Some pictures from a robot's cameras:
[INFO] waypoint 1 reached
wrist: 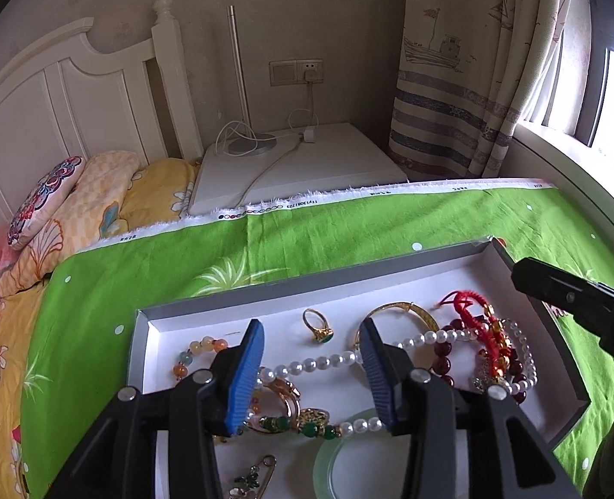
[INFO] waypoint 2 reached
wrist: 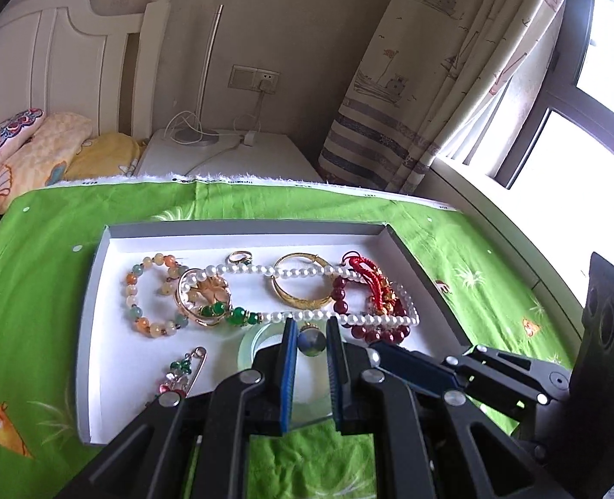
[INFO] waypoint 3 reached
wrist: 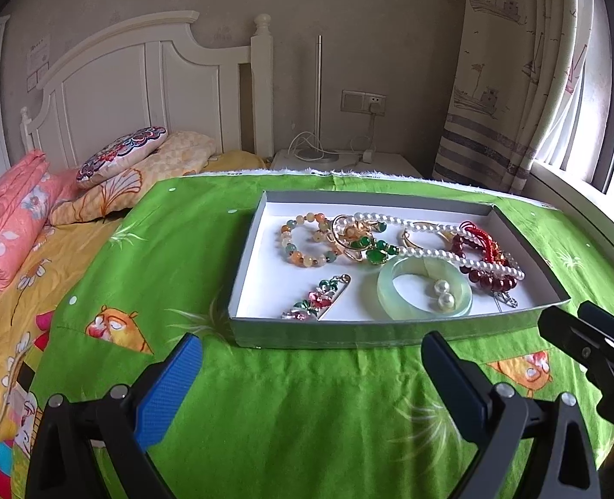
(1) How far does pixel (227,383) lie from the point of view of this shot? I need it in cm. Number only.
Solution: 14.1
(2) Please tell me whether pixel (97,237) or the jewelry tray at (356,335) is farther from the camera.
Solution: pixel (97,237)
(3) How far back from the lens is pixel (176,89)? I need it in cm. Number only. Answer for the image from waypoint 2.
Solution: 70.2
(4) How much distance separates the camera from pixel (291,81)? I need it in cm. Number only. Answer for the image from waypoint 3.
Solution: 85.3
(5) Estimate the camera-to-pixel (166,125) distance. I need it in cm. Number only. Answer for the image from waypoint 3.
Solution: 89.1
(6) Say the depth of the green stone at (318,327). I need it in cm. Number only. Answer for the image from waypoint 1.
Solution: 17.5
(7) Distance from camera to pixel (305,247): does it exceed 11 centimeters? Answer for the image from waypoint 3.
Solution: yes
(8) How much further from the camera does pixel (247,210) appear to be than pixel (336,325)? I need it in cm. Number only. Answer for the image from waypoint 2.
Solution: 17.8
